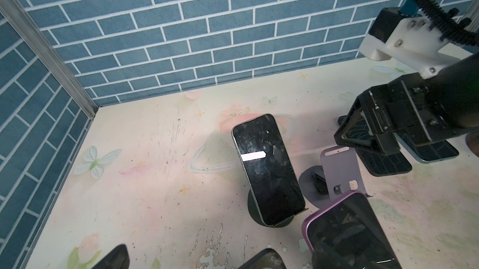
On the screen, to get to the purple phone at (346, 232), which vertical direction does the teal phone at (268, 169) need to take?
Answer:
down
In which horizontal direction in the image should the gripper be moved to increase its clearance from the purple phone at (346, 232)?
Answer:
left
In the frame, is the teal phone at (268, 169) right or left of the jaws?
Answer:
right
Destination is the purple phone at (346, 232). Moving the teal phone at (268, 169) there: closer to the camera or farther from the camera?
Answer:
closer
